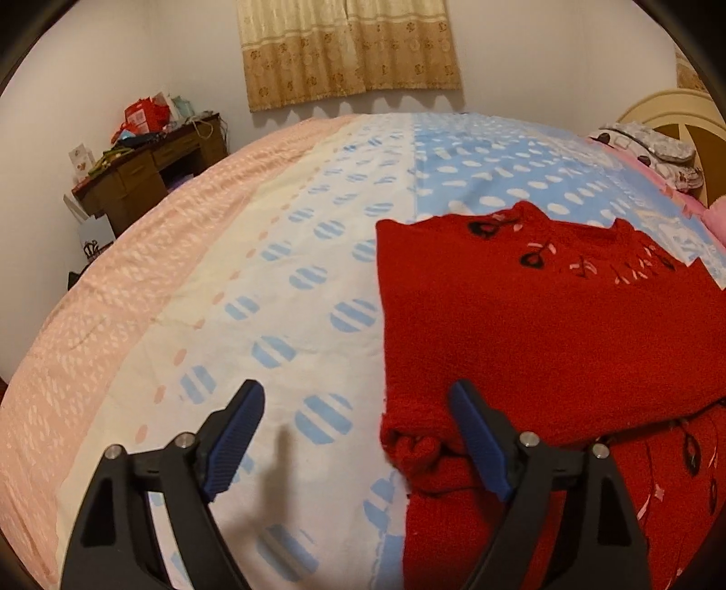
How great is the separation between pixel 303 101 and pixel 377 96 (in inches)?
20.13

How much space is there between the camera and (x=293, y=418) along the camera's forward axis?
0.434ft

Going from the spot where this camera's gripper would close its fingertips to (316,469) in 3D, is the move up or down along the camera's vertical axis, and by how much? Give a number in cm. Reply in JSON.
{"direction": "down", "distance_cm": 3.9}

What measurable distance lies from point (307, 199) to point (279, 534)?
33.4 cm

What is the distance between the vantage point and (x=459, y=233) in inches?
8.33

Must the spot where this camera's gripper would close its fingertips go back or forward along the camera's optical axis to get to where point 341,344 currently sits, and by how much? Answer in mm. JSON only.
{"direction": "forward", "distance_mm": 33}

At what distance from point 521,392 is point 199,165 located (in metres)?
2.203

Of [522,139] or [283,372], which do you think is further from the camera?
[522,139]

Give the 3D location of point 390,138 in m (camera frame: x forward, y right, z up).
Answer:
(0.518, 0.078, 0.372)

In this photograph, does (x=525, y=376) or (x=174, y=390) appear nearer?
(x=525, y=376)

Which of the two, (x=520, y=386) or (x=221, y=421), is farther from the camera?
(x=520, y=386)

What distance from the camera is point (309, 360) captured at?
0.157m

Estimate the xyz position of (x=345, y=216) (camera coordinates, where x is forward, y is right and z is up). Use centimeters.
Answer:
(27.3, -1.0, 9.5)

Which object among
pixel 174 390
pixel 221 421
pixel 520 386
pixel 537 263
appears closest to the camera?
pixel 221 421

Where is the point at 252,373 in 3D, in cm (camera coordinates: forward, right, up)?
(15.5, -6.1, -3.8)

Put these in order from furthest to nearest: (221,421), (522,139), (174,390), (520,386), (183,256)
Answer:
1. (522,139)
2. (183,256)
3. (174,390)
4. (520,386)
5. (221,421)

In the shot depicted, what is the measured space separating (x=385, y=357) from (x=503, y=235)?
0.168 metres

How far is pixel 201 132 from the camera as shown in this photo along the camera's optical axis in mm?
1454

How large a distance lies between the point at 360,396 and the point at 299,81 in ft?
6.774

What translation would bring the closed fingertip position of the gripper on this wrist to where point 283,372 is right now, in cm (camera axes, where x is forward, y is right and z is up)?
(2.3, -4.1, -0.1)

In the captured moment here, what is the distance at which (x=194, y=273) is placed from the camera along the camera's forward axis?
0.245 meters

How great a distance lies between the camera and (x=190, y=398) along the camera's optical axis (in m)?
0.145

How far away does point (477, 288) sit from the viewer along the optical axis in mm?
145

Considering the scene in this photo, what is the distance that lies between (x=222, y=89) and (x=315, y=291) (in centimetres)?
231.5

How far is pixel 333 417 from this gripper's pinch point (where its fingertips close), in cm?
2.2

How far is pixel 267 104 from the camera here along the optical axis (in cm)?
151.5

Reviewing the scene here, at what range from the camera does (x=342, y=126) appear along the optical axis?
72.5 centimetres
